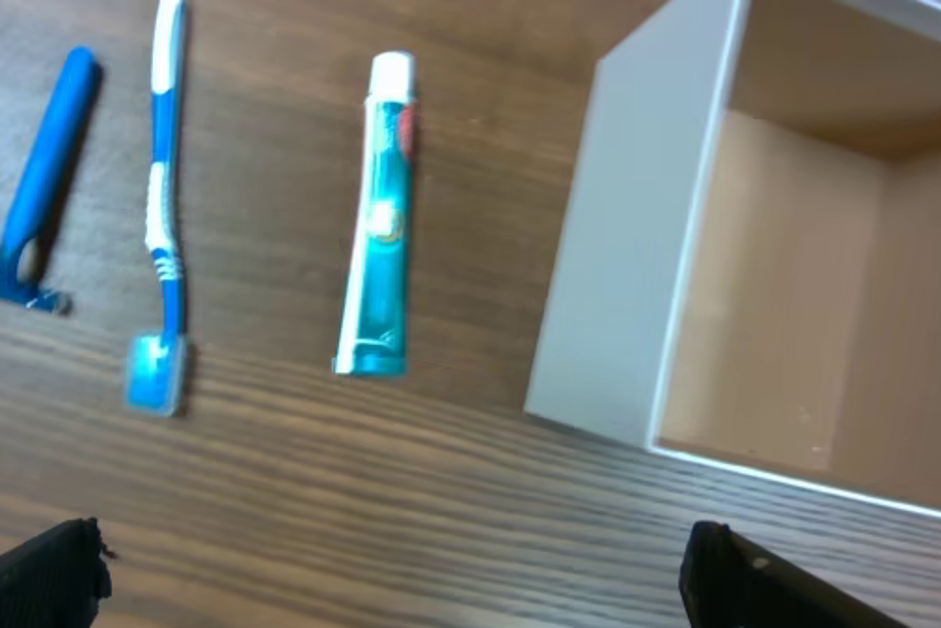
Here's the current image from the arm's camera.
**The blue razor located at (73, 94) — how much sideways and how much up or down to line up? Use a full sentence.**
To face the blue razor located at (73, 94) head-on, the hand should translate 0.137m to the left and 0.053m up.

**Measured only along the gripper's pointing direction, how far away from the fingertips is the blue toothbrush located at (157, 356)? Use a full sentence.**
In the gripper's forward direction, the gap from the tips to the blue toothbrush located at (157, 356) measures 0.156m.

**Is the target, the blue toothbrush located at (157, 356), left or right of where the fingers are? Use a full sentence.**
Compared with the jaws, the blue toothbrush located at (157, 356) is off to the left.

